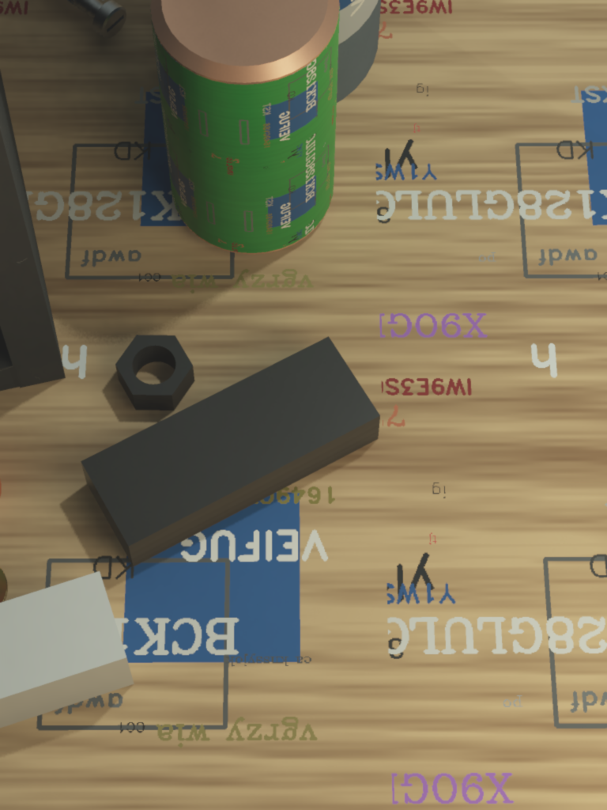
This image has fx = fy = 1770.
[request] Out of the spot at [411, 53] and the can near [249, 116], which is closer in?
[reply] can near [249, 116]
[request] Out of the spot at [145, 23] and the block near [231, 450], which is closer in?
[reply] block near [231, 450]
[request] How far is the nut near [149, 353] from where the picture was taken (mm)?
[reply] 683
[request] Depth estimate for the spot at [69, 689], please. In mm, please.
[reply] 614
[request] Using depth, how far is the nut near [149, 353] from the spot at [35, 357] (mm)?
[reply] 45
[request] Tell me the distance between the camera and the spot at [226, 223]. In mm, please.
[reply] 688
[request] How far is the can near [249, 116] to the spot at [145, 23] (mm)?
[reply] 161
